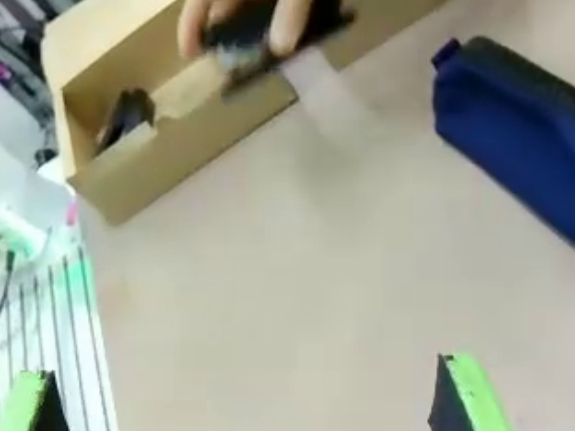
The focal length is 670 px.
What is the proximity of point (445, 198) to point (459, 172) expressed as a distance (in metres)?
0.03

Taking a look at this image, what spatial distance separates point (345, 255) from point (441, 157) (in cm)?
11.6

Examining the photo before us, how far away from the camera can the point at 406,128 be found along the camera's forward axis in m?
0.59

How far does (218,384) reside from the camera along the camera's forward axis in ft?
1.74

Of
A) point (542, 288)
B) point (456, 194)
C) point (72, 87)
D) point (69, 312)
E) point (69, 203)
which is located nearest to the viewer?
point (542, 288)

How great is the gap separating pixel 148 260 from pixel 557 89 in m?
0.41

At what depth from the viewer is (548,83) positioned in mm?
427

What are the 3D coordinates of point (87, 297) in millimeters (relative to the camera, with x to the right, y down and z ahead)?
(-272, 113, 886)

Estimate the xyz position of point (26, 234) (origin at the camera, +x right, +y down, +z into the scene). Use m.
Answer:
(-0.389, 0.030, 0.952)

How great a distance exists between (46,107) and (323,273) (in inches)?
96.76

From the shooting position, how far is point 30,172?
0.97 m

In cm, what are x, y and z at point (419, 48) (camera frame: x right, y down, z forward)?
(13.2, -16.3, 64.0)

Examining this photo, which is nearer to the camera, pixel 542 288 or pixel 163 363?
pixel 542 288

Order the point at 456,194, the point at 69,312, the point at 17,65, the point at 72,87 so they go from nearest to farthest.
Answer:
1. the point at 456,194
2. the point at 72,87
3. the point at 69,312
4. the point at 17,65

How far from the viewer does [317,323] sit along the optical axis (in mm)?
520

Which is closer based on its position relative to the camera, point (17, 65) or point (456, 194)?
point (456, 194)

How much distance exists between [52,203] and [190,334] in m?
0.52

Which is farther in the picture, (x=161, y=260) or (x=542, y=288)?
(x=161, y=260)

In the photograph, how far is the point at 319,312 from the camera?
1.724 feet

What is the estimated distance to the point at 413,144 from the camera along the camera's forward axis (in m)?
0.58

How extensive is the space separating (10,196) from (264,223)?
50.6cm

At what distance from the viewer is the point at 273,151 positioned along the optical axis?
0.66 meters

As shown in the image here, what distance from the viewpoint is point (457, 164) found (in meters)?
0.54
